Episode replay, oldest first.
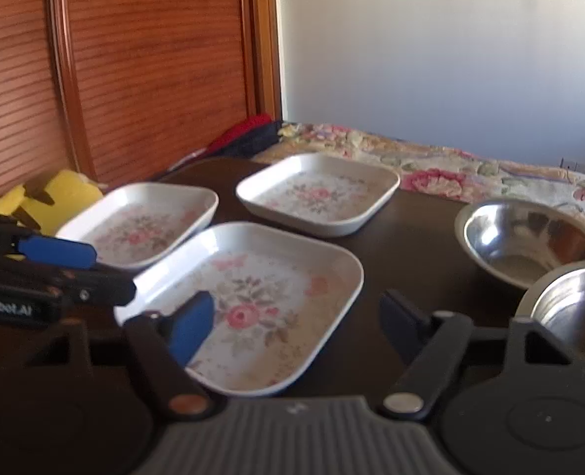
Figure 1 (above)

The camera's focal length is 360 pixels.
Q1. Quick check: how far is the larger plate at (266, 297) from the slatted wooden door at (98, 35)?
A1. It's about 0.838 metres.

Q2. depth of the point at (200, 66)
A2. Approximately 1.033 metres.

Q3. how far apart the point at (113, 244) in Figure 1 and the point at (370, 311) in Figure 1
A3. Somewhere around 0.253 metres.

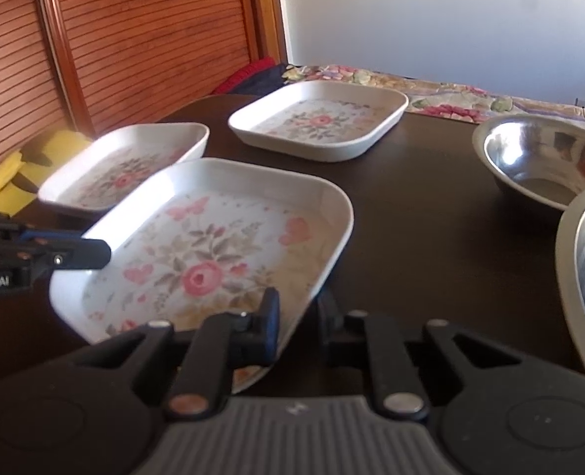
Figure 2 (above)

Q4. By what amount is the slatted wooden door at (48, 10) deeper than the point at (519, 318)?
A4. About 0.404 metres further away.

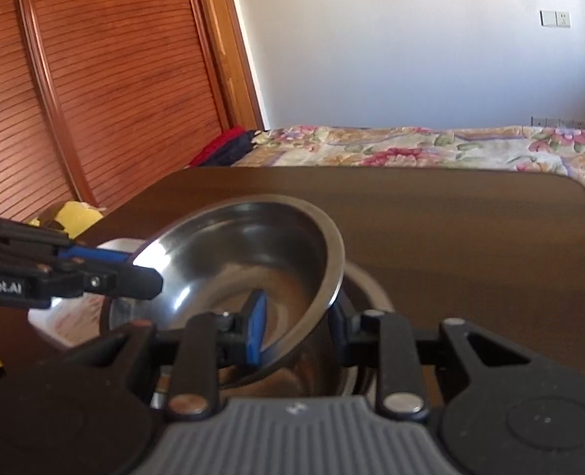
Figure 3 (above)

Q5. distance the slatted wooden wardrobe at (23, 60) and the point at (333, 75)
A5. About 1.810 metres apart.

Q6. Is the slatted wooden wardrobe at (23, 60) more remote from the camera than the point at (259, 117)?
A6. no

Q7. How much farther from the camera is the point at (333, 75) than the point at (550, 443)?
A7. Around 2.086 metres deeper.

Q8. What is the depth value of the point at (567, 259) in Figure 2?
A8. 0.104 metres.

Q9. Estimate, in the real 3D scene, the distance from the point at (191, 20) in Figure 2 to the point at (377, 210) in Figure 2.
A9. About 0.999 metres.

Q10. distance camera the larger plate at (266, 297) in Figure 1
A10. Around 0.265 metres.

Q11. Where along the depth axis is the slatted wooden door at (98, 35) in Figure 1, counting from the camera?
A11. I'd estimate 0.712 metres.

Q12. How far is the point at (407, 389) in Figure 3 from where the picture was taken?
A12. It's about 0.063 metres away.

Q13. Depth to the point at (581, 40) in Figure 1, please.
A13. The point at (581, 40) in Figure 1 sits about 1.211 metres away.

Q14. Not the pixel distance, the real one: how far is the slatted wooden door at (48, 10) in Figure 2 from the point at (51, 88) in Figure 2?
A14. 0.194 metres or so.

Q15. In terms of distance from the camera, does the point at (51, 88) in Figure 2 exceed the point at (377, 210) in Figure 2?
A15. yes

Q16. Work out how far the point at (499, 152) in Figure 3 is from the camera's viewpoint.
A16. Around 1.049 metres.

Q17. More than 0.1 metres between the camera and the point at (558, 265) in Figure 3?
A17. yes

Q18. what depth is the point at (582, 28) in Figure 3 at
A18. It's roughly 1.216 metres from the lens.

